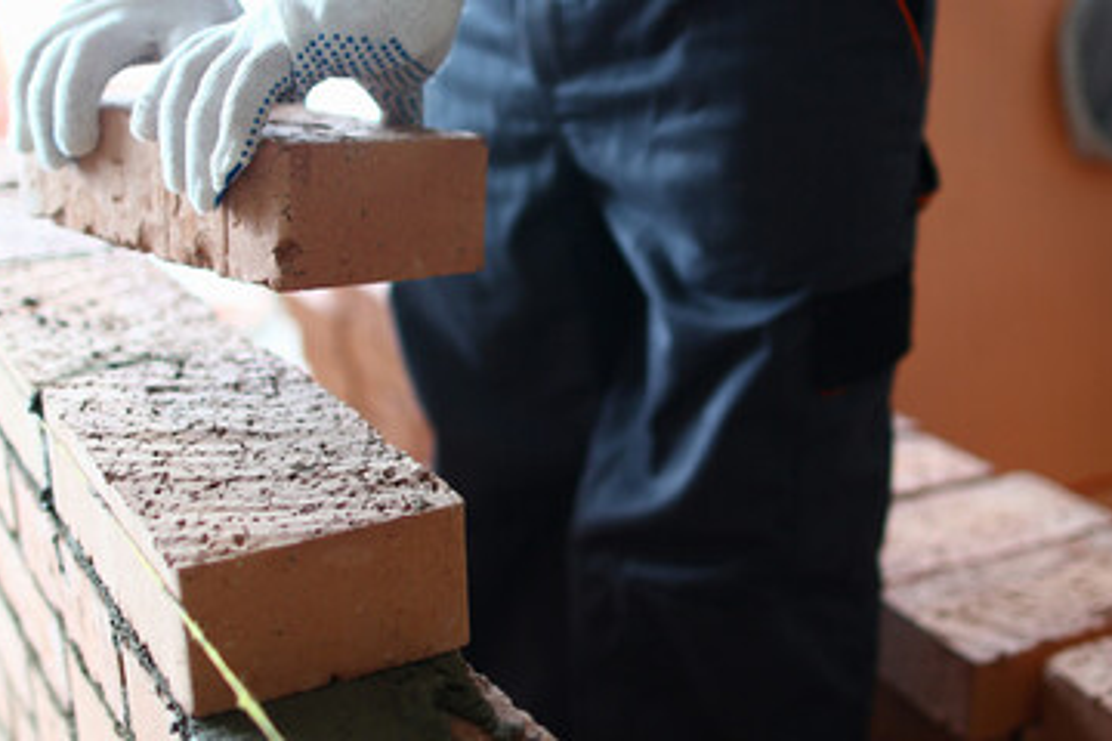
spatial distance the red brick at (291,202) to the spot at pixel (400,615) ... 0.180 metres
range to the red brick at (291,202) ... 0.726 metres
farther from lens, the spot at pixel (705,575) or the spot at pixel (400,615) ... the spot at pixel (705,575)
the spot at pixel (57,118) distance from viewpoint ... 0.797 metres
